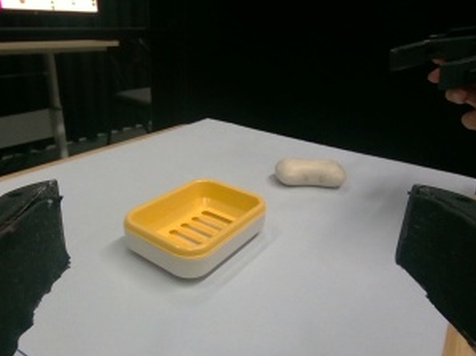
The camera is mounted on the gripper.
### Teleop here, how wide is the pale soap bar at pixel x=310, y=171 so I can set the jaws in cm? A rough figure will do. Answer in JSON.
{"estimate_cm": 3}

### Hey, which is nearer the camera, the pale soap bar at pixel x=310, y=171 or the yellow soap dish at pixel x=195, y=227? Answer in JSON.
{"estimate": "yellow soap dish"}

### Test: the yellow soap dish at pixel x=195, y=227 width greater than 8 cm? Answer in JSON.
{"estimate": true}

